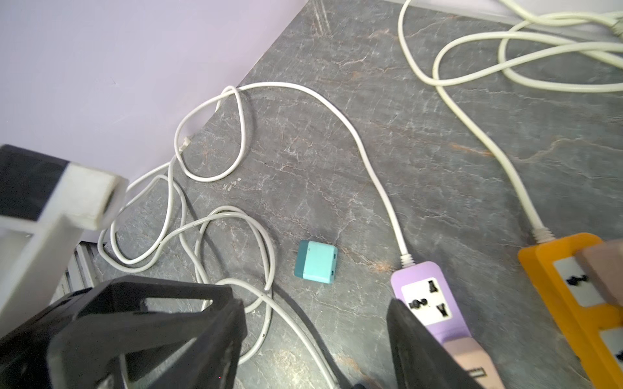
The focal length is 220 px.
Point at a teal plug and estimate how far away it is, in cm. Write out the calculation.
Pixel: (316, 266)
Edge pixels: (296, 258), (336, 265)
Span in the image = sqrt((336 - 296)^2 + (265 - 258)^2) = 41 px
Real span ≈ 4.8 cm
Distance from the camera = focal length * real span / span in the image = 220 * 4.8 / 41 = 25.8 cm
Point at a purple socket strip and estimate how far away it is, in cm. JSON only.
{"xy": [418, 272], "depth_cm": 21.8}
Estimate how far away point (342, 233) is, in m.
0.286
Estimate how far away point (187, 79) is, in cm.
44.5
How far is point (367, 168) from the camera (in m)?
0.300
